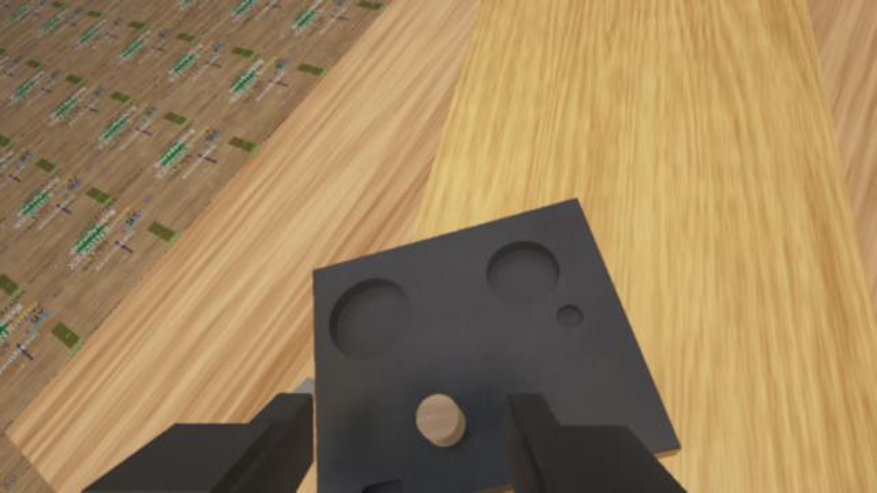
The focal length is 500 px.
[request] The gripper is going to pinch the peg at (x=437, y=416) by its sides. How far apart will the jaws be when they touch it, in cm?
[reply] 2.1
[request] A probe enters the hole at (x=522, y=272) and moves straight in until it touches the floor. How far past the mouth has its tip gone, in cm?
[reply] 1.1
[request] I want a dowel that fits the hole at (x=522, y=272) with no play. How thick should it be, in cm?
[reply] 4.2
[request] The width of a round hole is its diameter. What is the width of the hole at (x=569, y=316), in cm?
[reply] 1.4
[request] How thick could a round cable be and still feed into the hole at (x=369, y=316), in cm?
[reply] 5.2
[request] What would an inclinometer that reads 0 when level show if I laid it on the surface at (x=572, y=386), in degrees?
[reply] 0
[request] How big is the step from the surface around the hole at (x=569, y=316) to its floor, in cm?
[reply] 0.6
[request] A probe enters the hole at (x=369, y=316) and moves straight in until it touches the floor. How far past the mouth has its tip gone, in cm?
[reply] 1.1
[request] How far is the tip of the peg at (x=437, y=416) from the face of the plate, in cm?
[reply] 1.6
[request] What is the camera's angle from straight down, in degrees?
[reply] 35
